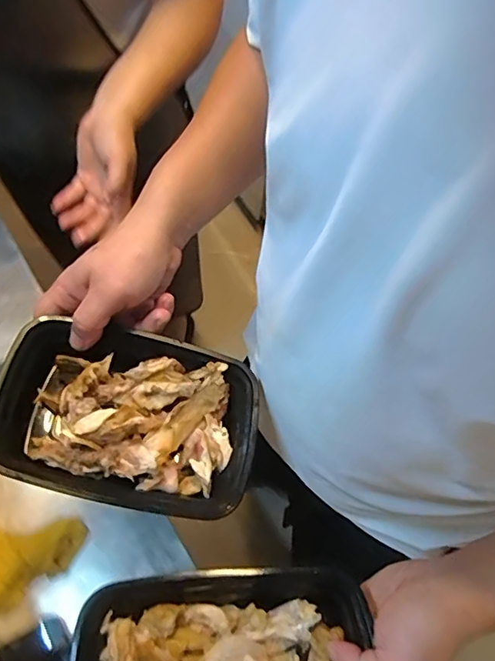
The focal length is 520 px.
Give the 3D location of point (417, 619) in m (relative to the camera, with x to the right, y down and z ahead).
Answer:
(0.114, 0.193, 0.334)

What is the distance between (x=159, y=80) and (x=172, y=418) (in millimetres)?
419

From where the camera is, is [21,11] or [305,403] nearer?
[305,403]

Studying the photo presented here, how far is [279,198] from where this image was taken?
0.348 meters

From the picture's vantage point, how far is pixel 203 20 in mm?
655

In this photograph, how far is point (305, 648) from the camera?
0.366 metres

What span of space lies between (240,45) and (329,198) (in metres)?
0.274

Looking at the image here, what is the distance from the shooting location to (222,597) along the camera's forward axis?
0.386 meters

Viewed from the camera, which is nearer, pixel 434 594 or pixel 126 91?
pixel 434 594

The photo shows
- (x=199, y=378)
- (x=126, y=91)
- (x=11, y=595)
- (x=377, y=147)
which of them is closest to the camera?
(x=377, y=147)

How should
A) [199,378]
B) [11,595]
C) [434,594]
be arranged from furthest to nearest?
[11,595]
[199,378]
[434,594]

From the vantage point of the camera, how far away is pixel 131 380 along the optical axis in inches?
17.44

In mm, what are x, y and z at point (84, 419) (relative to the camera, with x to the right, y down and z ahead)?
(-128, 70, 398)

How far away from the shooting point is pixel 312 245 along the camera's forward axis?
310 mm

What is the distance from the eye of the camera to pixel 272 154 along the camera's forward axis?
0.329m

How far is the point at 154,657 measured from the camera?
341 millimetres

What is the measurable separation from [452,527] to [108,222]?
1.650ft

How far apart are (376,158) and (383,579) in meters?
0.313

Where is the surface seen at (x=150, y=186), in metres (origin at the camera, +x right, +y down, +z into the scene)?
(-0.081, -0.119, 0.441)

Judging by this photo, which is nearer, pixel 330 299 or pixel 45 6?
pixel 330 299

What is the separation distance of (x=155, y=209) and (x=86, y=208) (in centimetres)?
25.4

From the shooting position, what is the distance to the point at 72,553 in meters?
0.588

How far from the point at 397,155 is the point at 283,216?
0.136 metres
